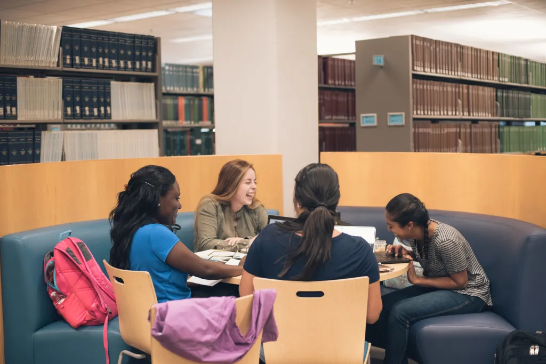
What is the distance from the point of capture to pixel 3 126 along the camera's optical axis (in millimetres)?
4562

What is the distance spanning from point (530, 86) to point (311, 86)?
15.0 feet

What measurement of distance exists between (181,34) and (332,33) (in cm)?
266

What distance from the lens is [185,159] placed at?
3.63m

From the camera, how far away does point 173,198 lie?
250 centimetres

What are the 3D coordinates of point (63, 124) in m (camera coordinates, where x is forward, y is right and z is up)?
(5.04, -1.91, 0.52)

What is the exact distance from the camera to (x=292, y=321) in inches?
75.1

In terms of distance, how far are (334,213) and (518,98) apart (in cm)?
621

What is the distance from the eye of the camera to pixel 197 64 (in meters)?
14.2

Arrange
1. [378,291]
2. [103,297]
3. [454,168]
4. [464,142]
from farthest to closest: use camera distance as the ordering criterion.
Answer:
[464,142] > [454,168] > [103,297] > [378,291]

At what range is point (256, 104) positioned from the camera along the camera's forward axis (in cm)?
414

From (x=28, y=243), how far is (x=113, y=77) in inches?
115

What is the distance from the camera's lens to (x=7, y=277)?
2.70 meters

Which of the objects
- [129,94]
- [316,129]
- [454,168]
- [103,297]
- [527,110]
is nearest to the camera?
[103,297]

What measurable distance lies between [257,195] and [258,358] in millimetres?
2207

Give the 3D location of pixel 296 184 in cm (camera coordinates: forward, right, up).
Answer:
(209, 9, -1)

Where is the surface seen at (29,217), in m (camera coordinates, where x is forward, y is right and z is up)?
(2.92, -1.29, -0.19)

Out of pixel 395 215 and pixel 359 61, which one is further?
pixel 359 61

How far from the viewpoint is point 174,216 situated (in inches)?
99.2

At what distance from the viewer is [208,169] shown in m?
3.70

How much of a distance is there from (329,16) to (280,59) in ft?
13.8

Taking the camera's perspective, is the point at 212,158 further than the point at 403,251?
Yes
